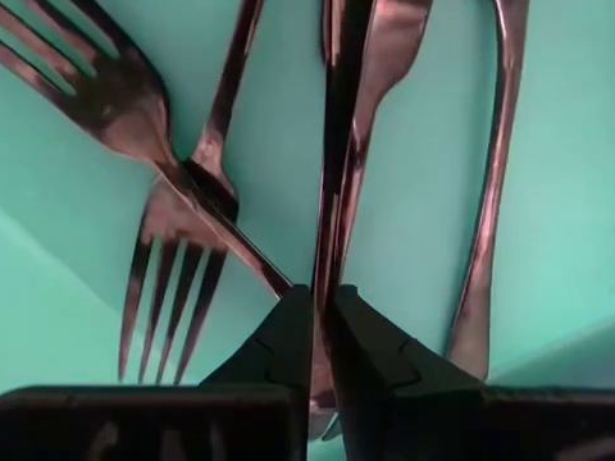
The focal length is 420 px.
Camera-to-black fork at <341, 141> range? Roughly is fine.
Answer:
About 113 millimeters.
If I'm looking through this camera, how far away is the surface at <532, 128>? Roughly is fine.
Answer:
About 122 millimeters.
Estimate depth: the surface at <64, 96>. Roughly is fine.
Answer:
About 96 millimeters.
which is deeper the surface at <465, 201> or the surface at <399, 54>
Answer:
The surface at <465, 201>.
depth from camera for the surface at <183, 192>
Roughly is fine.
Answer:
About 112 millimeters.
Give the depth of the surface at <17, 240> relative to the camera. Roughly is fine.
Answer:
About 114 millimeters.
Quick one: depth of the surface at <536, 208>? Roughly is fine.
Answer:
About 137 millimeters.
